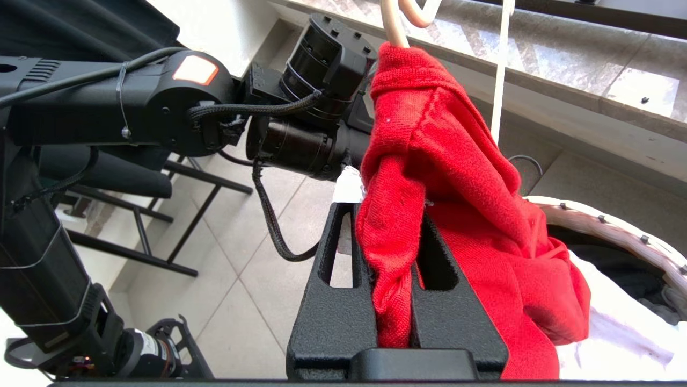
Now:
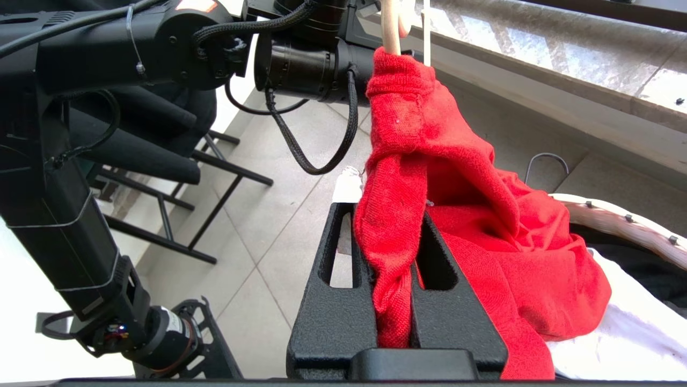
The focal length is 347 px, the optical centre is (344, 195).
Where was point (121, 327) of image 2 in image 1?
[87, 358]
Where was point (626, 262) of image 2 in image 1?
[601, 262]
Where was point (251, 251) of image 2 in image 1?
[233, 262]
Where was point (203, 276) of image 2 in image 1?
[184, 289]
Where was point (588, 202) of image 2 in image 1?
[562, 204]
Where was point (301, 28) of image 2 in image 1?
moved
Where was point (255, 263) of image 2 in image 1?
[237, 273]
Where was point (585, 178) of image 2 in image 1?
[560, 175]
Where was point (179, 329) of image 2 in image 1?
[155, 351]
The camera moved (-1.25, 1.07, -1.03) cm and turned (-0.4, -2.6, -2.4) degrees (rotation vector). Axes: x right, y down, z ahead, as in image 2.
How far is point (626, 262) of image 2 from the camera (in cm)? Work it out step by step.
Match in image 1: (601, 262)
Lens distortion: small
Without the rotation = (601, 262) rotated by (0.4, 2.6, 2.4) degrees = (623, 273)
Disparity in y = 273 - 262 = 11 px
Pixels from centre = 273 - 195 = 78 px
Depth = (focal length * move down - pixels from centre * move ahead) / disparity = (347 * 1.07 - 78 * (-1.03)) / 11 = (371.29 - (-80.34)) / 11 = 451.63 / 11 = 41.1 cm
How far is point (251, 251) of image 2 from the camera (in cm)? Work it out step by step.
Match in image 1: (233, 262)
Lens distortion: small
Without the rotation = (233, 262) rotated by (0.4, 2.6, 2.4) degrees = (248, 254)
Disparity in x = 248 - 251 = -3 px, too small to triangulate
Depth by eye: about 132.1 cm
